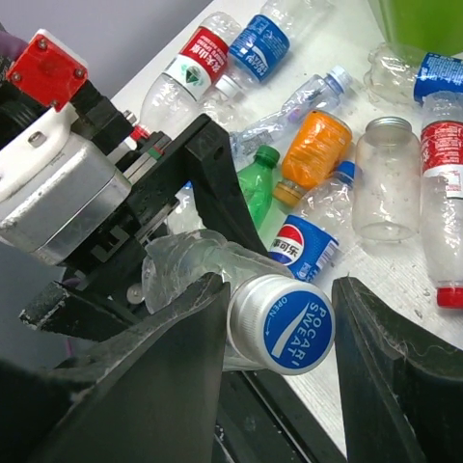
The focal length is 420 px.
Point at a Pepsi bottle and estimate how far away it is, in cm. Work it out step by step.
Position in the image: (315, 231)
Opposite edges: (301, 200), (347, 239)
Span in pixels = sqrt((347 - 301)**2 + (239 - 200)**2) = 60 px
Real span ~ 7.3 cm
Depth = focal length * real span / span in pixels = 420 * 7.3 / 60 = 51.1 cm
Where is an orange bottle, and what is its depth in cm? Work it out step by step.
Position in the image: (317, 149)
Opposite edges: (287, 205), (335, 117)
Span in pixels = sqrt((335 - 287)**2 + (205 - 117)**2) = 100 px
Real span ~ 11.8 cm
Depth = focal length * real span / span in pixels = 420 * 11.8 / 100 = 49.6 cm
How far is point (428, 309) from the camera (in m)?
0.442
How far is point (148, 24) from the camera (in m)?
0.709
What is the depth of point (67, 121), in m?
0.150
